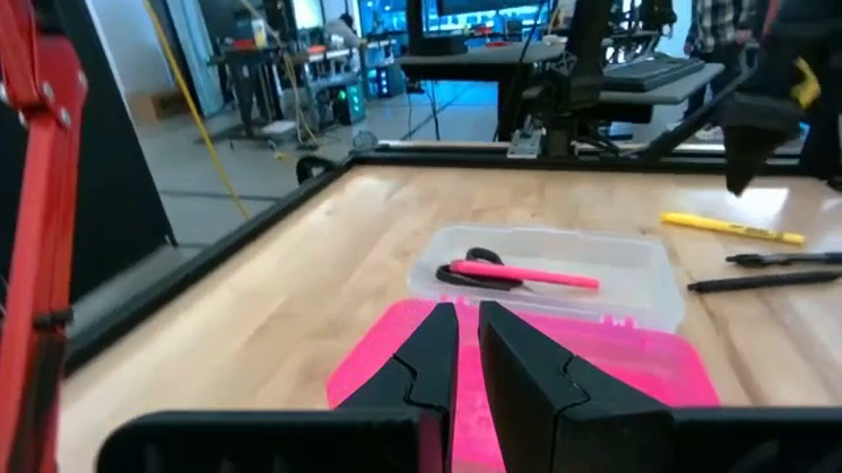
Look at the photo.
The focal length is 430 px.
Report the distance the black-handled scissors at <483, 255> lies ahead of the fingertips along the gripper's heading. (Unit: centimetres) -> approximately 30.9 centimetres
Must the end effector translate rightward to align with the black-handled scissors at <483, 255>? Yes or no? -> yes
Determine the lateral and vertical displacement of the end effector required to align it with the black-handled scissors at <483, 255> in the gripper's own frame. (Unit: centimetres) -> right: 4.9 centimetres / down: 10.7 centimetres
